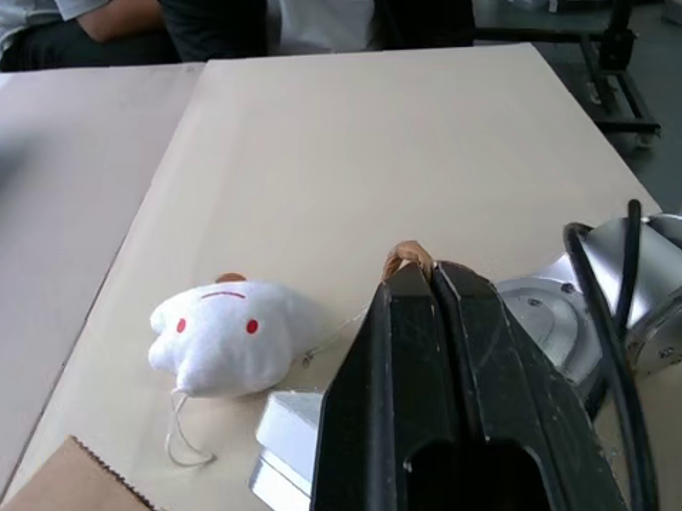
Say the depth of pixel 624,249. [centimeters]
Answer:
21.8
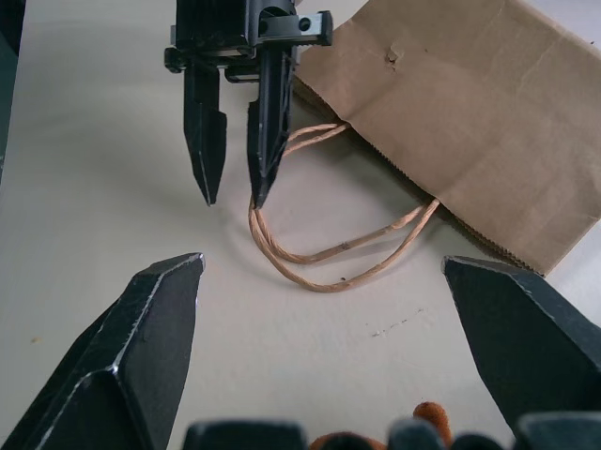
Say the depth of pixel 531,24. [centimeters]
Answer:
23.2
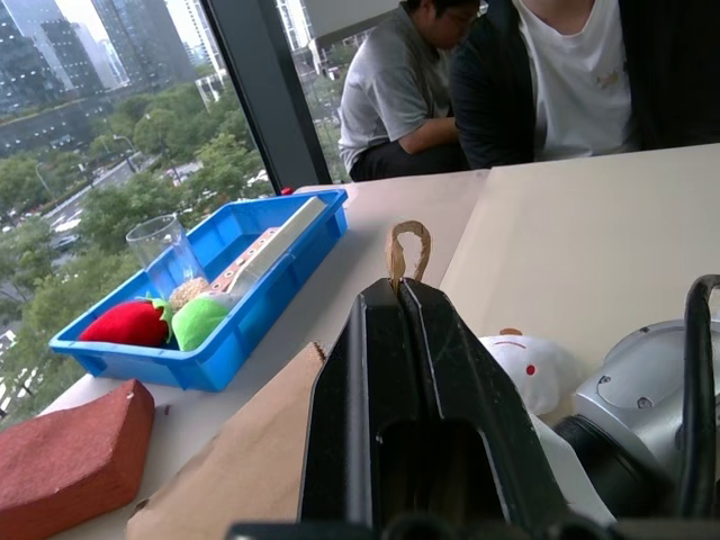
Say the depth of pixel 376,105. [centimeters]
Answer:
116.2
